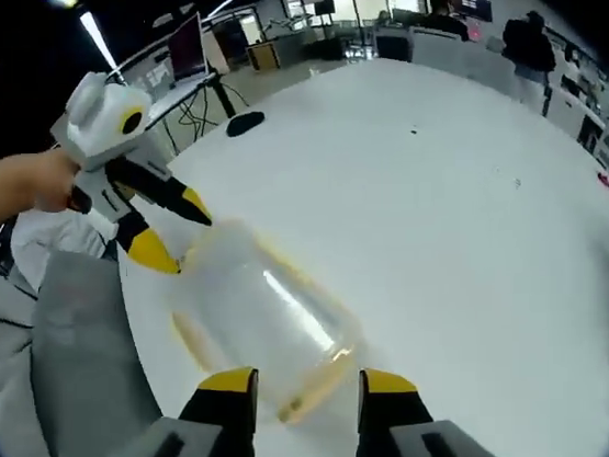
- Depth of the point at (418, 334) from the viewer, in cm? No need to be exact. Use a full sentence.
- The estimated depth of the point at (418, 334) from the camera is 19 centimetres.
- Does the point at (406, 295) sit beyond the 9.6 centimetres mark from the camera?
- Yes
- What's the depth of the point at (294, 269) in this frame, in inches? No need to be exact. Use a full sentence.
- Measured from the camera, the point at (294, 269) is 10 inches away.
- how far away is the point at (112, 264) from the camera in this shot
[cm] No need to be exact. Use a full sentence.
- The point at (112, 264) has a depth from the camera of 37 centimetres.
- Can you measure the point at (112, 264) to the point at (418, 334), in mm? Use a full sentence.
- The actual distance between the point at (112, 264) and the point at (418, 334) is close to 558 millimetres.
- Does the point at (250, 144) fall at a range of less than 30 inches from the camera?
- Yes
